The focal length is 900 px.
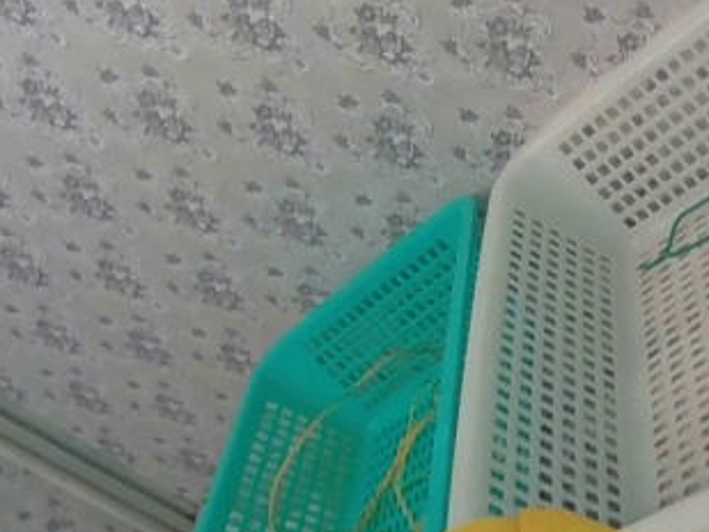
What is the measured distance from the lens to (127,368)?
89.7 centimetres

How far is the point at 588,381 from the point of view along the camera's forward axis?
1.666ft

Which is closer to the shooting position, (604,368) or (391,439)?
(604,368)

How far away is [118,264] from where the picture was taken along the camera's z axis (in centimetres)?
80.4

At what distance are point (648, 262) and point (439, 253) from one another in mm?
160

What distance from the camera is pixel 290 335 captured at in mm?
761

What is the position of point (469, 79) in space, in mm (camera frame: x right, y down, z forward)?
(79, -128, 604)

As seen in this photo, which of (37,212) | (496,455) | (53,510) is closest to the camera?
(496,455)

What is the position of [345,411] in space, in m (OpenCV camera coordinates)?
(-0.005, 0.121, 0.767)

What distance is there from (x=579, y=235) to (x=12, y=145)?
44.2 centimetres

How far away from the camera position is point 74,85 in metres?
0.685

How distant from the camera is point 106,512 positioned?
1.006m

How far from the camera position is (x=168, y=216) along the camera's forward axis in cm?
75.3

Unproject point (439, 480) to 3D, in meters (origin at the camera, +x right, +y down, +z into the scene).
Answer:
(0.042, 0.105, 0.443)

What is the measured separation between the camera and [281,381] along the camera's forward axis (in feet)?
2.497

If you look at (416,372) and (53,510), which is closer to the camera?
(416,372)

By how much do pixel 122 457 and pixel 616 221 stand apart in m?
0.620

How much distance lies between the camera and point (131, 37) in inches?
25.42

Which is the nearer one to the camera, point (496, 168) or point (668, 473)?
point (668, 473)

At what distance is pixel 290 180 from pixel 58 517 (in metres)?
0.484

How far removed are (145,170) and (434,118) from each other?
0.236 meters

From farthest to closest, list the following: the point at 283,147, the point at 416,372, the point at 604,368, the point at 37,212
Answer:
the point at 37,212, the point at 416,372, the point at 283,147, the point at 604,368
